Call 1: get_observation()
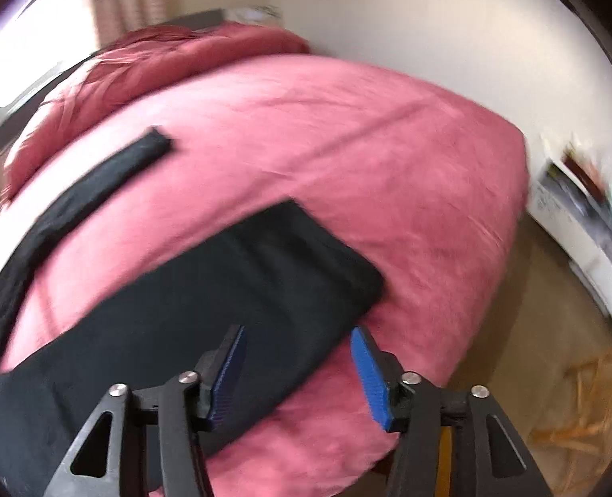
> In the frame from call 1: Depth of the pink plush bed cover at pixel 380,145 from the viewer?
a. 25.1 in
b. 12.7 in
b
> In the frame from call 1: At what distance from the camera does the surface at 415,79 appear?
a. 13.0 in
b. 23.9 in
b
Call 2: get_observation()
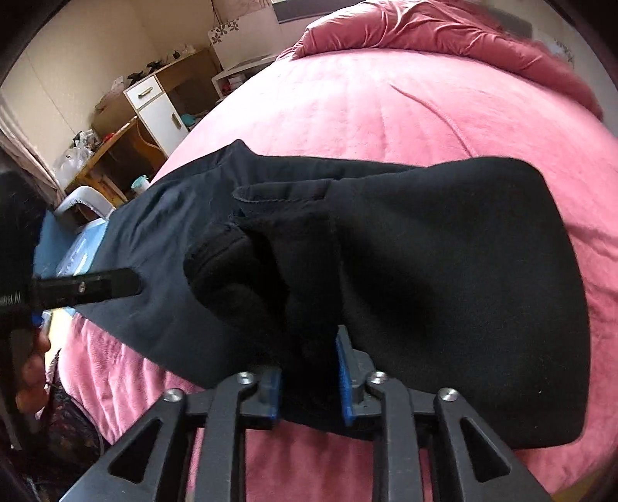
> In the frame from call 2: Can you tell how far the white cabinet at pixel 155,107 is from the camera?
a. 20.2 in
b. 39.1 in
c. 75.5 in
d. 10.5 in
b
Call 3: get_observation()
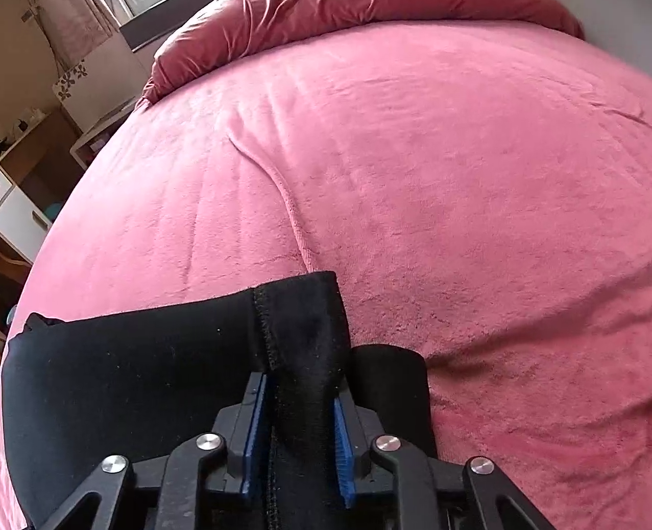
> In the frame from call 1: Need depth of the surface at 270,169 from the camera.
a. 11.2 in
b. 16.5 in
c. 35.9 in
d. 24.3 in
a
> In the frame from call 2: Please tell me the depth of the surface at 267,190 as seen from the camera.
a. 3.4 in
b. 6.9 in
b
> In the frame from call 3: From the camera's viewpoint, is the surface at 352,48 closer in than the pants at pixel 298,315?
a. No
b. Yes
a
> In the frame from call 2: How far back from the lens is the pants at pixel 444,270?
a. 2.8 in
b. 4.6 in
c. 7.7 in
b
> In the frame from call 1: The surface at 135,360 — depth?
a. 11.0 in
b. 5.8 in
b
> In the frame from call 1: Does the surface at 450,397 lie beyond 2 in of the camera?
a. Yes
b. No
a
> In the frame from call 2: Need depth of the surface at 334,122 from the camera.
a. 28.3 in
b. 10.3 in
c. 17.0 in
b
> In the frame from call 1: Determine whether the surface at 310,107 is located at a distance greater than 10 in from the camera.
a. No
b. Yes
b
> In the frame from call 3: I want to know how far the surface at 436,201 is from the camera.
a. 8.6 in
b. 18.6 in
a
